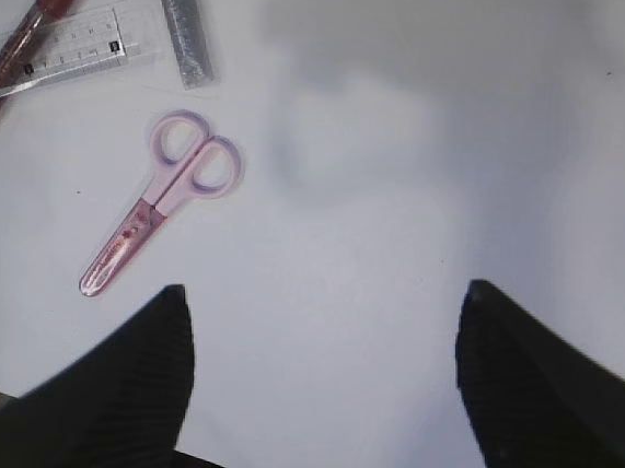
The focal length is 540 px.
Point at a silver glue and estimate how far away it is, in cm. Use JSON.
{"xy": [180, 14], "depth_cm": 28.1}
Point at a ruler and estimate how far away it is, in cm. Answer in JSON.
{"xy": [51, 53], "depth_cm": 28.8}
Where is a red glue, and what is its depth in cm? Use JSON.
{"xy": [30, 32], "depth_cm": 28.8}
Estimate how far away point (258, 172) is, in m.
0.299
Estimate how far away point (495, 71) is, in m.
0.279
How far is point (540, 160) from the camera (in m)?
0.283
